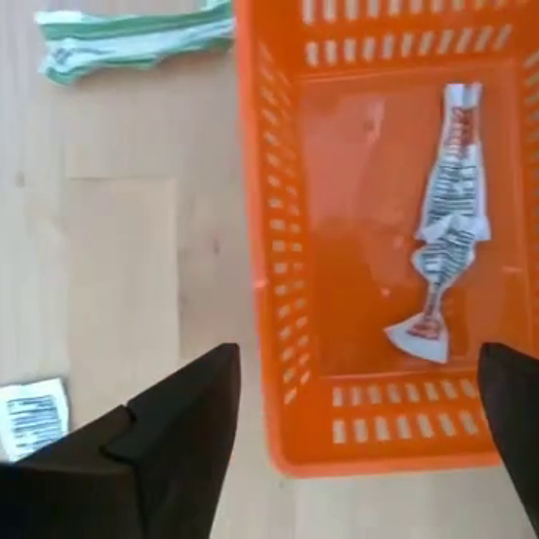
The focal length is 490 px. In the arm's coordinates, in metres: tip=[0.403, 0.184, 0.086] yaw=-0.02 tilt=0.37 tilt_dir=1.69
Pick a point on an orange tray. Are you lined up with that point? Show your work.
Orange tray: pixel (295, 301)
Spot straight below the gripper: (350, 327)
Error right in the picture ≈ -0.019 m
Error up in the picture ≈ 0.011 m
Picture right, in the arm's axes = (cos(yaw), sin(yaw)) = (cos(-0.02), sin(-0.02)) = (1.000, -0.020)
Picture up, in the arm's axes = (-sin(yaw), cos(yaw)) = (0.020, 1.000)
Move = error right * picture right + error up * picture up = -0.019 * (1.000, -0.020) + 0.011 * (0.020, 1.000) = (-0.019, 0.011) m
Target = tip + move = (0.403, 0.184) + (-0.019, 0.011) = (0.384, 0.195) m
Distance to move = sqrt((-0.019)^2 + 0.011^2) = 0.022 m
Lined up (within 0.02 m)? 0.022 >= 0.02, so no
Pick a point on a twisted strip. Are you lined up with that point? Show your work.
Twisted strip: pixel (443, 225)
Spot straight below the gripper: (350, 327)
Error right in the picture ≈ 0.035 m
Error up in the picture ≈ 0.039 m
Picture right, in the arm's axes = (cos(yaw), sin(yaw)) = (cos(-0.02), sin(-0.02)) = (1.000, -0.020)
Picture up, in the arm's axes = (-sin(yaw), cos(yaw)) = (0.020, 1.000)
Move = error right * picture right + error up * picture up = 0.035 * (1.000, -0.020) + 0.039 * (0.020, 1.000) = (0.036, 0.038) m
Target = tip + move = (0.403, 0.184) + (0.036, 0.038) = (0.439, 0.222) m
Distance to move = sqrt(0.036^2 + 0.038^2) = 0.052 m
Lined up (within 0.02 m)? 0.052 >= 0.02, so no
